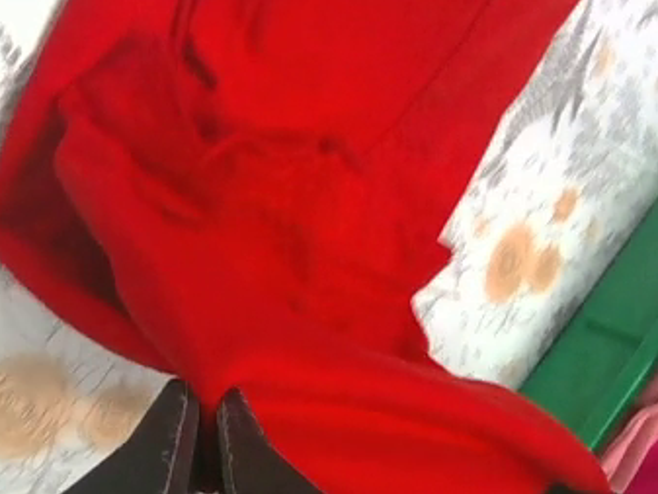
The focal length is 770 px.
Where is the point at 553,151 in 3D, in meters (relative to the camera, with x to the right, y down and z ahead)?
(0.120, -0.051, 0.445)

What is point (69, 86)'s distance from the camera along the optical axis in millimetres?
223

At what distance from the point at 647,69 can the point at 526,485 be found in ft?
1.040

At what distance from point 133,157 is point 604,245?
0.369 m

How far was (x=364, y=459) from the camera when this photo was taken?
189mm

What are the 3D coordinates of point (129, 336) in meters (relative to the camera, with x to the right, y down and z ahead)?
(-0.064, 0.029, 0.241)

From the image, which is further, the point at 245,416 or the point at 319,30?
the point at 319,30

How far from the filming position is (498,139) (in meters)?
0.403

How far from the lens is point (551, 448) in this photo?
0.250 metres

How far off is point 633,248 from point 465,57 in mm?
248

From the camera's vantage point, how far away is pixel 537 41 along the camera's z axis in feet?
1.256

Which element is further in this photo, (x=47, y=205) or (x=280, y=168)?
(x=280, y=168)

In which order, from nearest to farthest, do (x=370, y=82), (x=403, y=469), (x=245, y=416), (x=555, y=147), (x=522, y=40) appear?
1. (x=245, y=416)
2. (x=403, y=469)
3. (x=370, y=82)
4. (x=522, y=40)
5. (x=555, y=147)

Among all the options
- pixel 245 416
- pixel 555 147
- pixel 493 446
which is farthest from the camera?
pixel 555 147

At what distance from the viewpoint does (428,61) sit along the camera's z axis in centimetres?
33.5

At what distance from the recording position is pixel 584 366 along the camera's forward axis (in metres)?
0.486

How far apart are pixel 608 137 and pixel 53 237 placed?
36.1 cm

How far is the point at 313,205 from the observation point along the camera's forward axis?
0.301 meters

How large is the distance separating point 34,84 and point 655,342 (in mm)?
384

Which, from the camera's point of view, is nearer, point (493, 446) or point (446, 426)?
point (446, 426)

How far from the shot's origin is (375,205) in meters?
0.332

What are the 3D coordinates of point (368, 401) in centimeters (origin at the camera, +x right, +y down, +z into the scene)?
(0.9, 3.6, 17.8)

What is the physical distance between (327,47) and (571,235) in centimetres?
25.2
